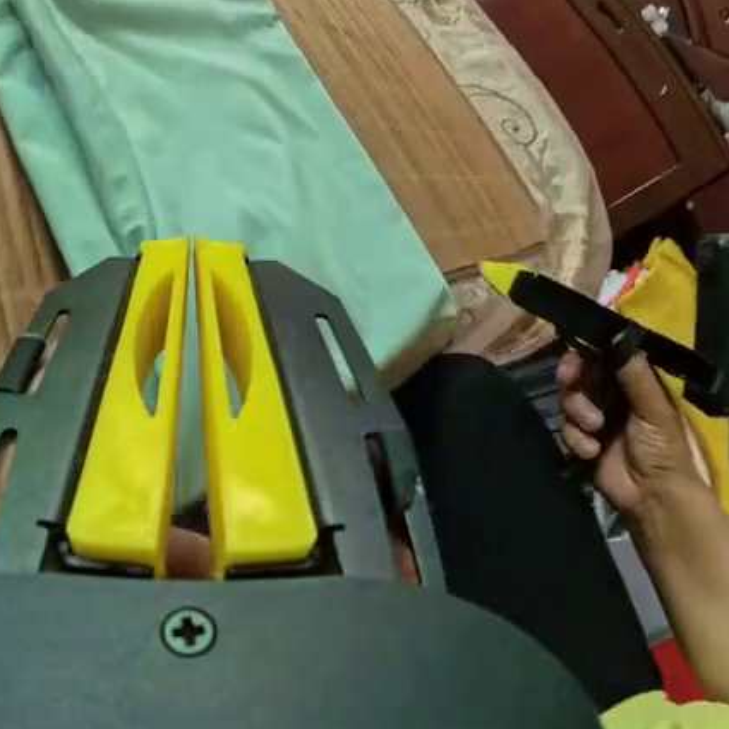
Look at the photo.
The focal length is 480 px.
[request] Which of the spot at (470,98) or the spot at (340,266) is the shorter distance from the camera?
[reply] the spot at (340,266)
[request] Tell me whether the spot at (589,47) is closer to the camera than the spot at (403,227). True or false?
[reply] false
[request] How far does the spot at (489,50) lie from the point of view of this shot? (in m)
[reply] 1.43 m
